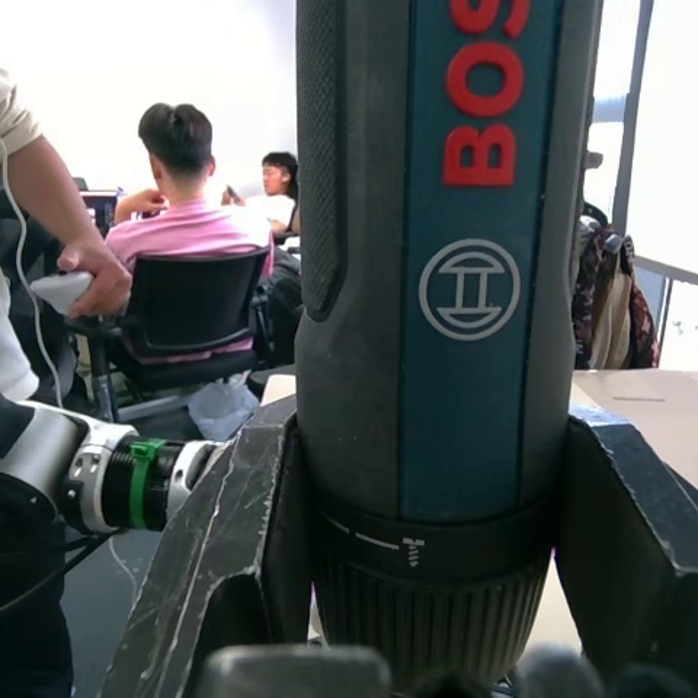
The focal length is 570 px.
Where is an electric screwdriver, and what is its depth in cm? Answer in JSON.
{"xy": [445, 109], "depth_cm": 5.9}
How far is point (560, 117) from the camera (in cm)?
6.2
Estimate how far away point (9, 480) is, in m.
0.30
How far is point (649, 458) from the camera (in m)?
0.07
